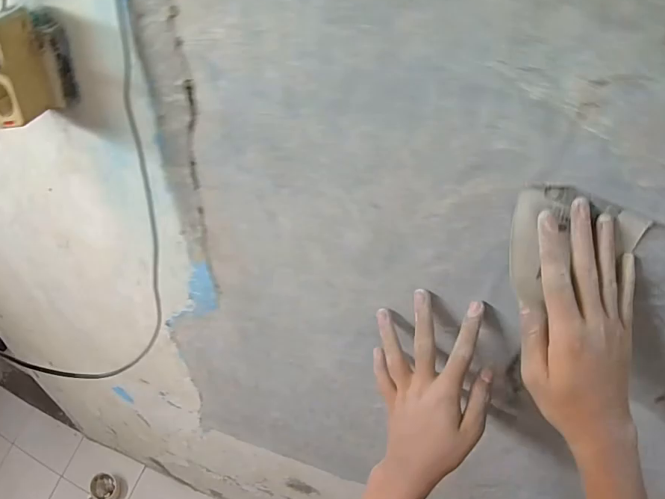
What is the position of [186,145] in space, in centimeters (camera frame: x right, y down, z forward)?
(-12.7, -9.4, 38.2)

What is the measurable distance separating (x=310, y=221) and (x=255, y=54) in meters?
0.15

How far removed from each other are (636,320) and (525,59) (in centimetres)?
24.8

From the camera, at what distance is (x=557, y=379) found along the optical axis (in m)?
0.29

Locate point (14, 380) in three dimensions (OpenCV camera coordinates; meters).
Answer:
(-1.348, 0.492, 1.537)

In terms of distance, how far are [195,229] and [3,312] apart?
77.4 cm

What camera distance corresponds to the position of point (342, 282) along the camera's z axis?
0.44 meters

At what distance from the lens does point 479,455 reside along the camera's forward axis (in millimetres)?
610

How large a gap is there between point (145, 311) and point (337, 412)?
304mm

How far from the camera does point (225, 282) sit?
1.626 feet

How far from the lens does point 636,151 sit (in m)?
0.25

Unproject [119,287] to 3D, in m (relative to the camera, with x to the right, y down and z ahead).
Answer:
(-0.289, 0.044, 0.578)

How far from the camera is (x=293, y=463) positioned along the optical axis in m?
0.83

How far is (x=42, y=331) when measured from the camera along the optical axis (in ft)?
2.78

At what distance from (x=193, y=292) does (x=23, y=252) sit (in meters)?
0.36

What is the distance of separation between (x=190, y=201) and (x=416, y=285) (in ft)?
0.74

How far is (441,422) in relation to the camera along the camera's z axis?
37.4 centimetres

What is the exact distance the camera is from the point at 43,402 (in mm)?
1478
